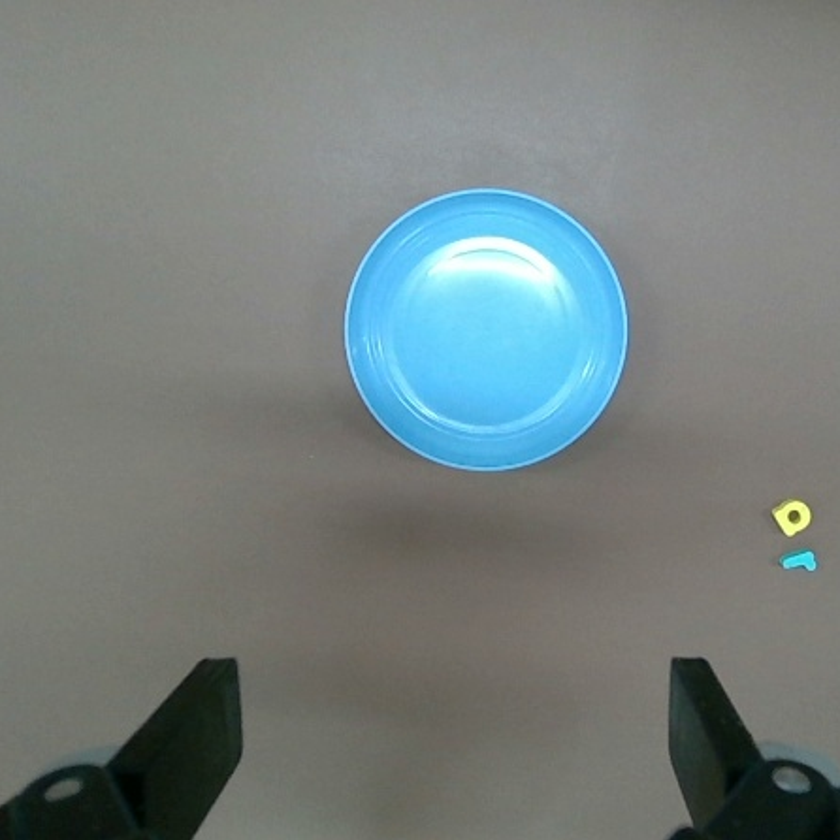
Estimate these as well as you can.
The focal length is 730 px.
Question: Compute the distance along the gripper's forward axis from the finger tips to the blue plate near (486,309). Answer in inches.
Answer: 14.6 inches

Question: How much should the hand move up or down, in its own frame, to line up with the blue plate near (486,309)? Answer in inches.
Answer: 3.7 inches up

